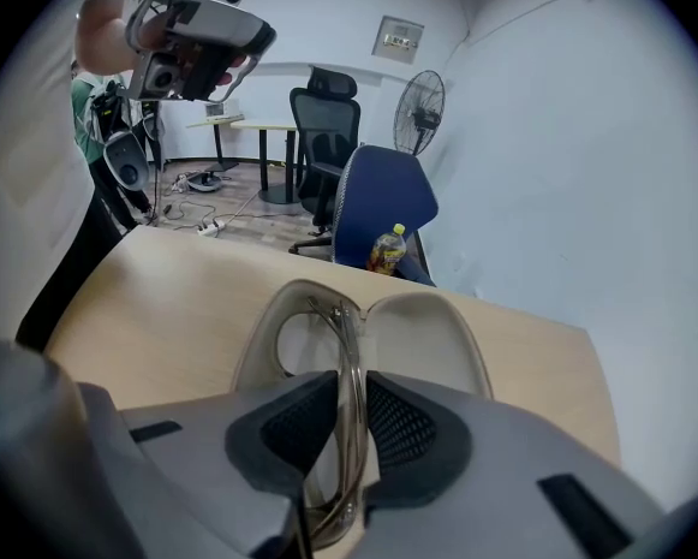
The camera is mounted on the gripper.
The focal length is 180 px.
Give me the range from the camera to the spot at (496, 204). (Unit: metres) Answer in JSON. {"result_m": 0.707}
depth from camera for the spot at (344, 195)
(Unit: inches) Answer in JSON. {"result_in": 19.6}
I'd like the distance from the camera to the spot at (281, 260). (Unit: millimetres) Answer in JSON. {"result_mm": 197}
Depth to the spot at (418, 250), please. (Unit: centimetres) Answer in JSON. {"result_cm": 161.2}
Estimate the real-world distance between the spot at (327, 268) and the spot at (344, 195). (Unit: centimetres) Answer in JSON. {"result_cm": 37.7}
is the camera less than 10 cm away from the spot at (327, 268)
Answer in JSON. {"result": false}
